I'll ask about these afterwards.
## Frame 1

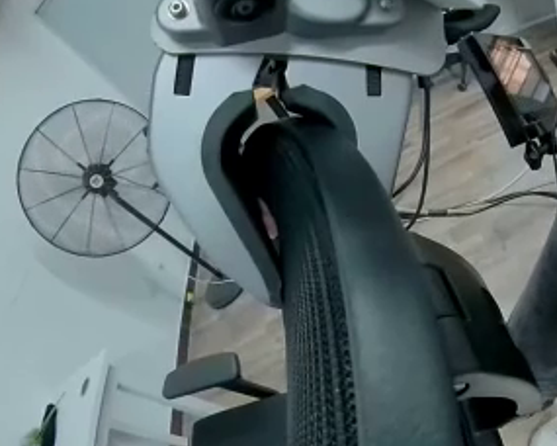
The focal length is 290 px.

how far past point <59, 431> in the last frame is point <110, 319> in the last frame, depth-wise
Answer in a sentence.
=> Seen from the camera, point <110, 319> in the last frame lies further off than point <59, 431> in the last frame by about 2.9 feet.
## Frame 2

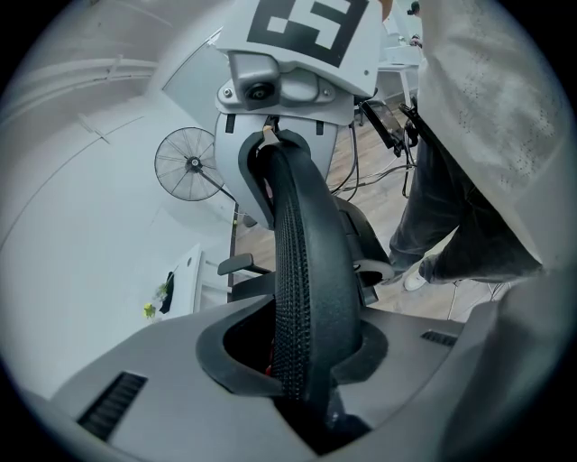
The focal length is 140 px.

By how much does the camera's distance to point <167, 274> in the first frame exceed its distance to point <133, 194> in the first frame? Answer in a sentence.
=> Point <167, 274> in the first frame sits deeper in the scene than point <133, 194> in the first frame, by 1.7 feet.
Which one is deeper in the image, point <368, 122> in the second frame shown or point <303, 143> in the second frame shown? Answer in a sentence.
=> Given point <303, 143> in the second frame shown and point <368, 122> in the second frame shown, the farther one from the lens is point <368, 122> in the second frame shown.
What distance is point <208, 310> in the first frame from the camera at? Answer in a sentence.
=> The range from the camera to point <208, 310> in the first frame is 7.5 feet.
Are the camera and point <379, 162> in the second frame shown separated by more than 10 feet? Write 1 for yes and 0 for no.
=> 0
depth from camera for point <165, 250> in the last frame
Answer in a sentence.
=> Along the camera's viewing axis, point <165, 250> in the last frame is 3.8 feet out.
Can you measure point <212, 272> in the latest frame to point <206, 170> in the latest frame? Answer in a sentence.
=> Measured in 3D, the distance from point <212, 272> in the latest frame to point <206, 170> in the latest frame is 4.3 feet.
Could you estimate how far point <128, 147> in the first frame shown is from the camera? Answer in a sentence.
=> The image puts point <128, 147> in the first frame shown at a depth of 6.0 feet.
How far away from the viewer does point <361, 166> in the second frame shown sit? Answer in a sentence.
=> In camera coordinates, point <361, 166> in the second frame shown has a depth of 5.1 feet.
